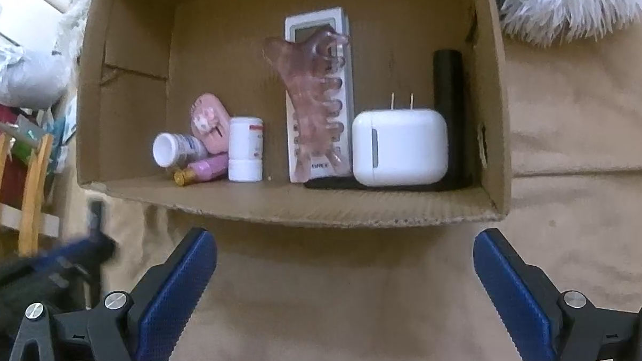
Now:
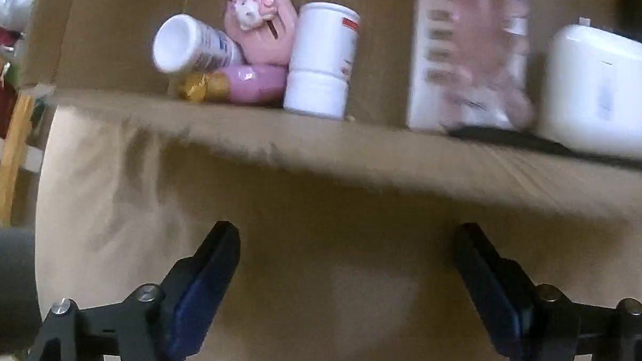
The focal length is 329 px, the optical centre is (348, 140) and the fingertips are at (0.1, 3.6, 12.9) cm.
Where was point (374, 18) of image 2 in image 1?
[275, 116]
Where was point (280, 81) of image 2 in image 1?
[224, 165]
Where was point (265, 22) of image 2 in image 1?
[213, 128]
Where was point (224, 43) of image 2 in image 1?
[193, 144]
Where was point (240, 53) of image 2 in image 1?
[204, 147]
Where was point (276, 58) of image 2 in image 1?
[223, 149]
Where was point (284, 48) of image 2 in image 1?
[225, 143]
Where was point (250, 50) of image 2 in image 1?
[209, 146]
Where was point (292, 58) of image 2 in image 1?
[228, 151]
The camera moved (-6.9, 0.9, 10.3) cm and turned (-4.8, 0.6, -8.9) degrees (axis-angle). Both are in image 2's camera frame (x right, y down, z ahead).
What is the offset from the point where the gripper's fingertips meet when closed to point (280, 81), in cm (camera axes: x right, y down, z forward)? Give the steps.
Same point in image 1: (224, 165)
Lens distortion: too large to triangulate
Depth by eye ≈ 13.8 cm
Right of the camera = (x - centre x) × depth / focal length = (280 - 348) × 13.8 / 329 = -2.9 cm
Down from the camera = (y - centre y) × depth / focal length = (81 - 140) × 13.8 / 329 = -2.5 cm
From the fingertips = (right, down, depth) - fingertips = (-2.9, -2.5, 13.8) - (0.1, 3.6, 12.9) = (-3.0, -6.1, 0.9) cm
Between the fingers? no
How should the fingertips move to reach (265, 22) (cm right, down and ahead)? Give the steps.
Same point in image 1: (213, 128)
Lens distortion: too large to triangulate
Depth by eye ≈ 14.3 cm
Right of the camera ≈ -3.9 cm
Down from the camera ≈ -5.5 cm
From the fingertips = (right, down, depth) - fingertips = (-3.9, -5.5, 14.3) - (0.1, 3.6, 12.9) = (-4.0, -9.1, 1.4) cm
Between the fingers? no
